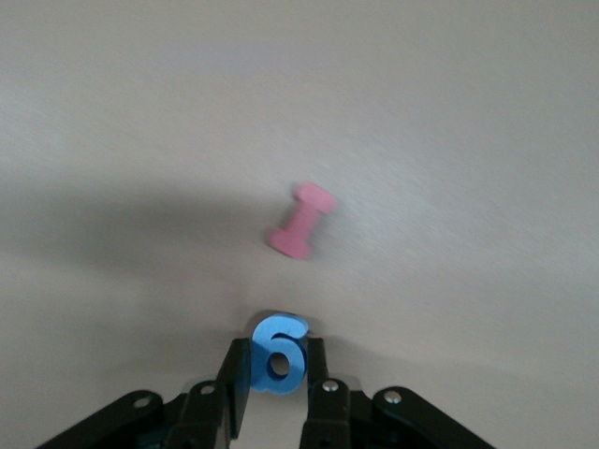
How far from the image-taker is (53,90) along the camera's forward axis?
152mm

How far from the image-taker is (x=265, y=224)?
16.1cm

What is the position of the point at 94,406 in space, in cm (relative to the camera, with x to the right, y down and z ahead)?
(-9.0, 7.9, 15.6)

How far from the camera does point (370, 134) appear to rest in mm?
164

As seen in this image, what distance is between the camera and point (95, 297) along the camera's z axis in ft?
0.51

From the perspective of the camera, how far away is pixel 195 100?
0.514 feet

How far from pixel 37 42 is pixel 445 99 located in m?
0.18

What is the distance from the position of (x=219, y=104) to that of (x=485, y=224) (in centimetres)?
13.3

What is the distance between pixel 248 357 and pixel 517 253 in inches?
5.24

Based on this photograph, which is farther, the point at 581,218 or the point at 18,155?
the point at 581,218

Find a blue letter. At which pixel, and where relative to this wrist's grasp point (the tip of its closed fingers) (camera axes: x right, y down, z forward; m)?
(279, 353), offset (0.001, -0.002, 0.000)

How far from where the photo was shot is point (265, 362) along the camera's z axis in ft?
0.50

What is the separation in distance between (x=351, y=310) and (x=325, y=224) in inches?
1.60

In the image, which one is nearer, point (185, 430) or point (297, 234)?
point (185, 430)

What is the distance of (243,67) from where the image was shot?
0.16 metres

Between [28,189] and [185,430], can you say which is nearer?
[185,430]

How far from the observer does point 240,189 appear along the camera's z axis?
0.16 meters

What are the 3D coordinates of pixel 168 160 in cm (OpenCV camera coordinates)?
(-5.7, -2.8, 15.6)
